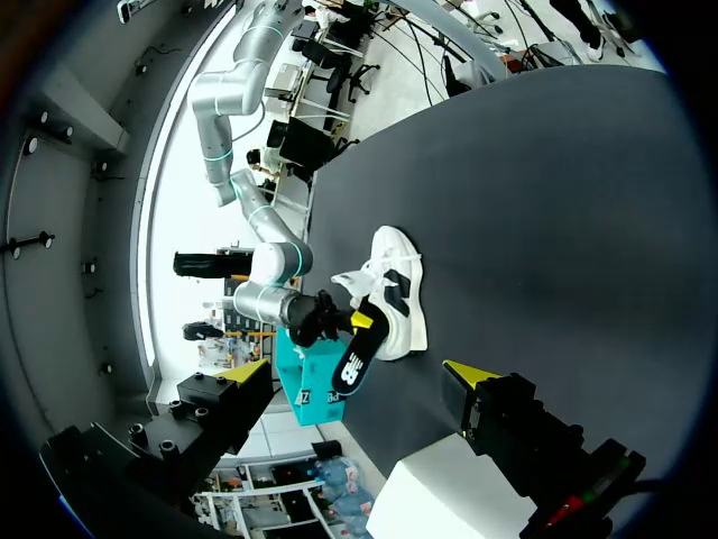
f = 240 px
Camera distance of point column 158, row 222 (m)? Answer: 2.428m.
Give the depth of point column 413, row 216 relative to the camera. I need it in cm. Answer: 50.6cm.
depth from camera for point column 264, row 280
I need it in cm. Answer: 55.5cm.
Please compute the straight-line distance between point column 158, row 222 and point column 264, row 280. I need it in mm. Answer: 3275mm.
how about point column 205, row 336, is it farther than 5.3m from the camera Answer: Nope.
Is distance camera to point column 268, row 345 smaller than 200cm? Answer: Nope.
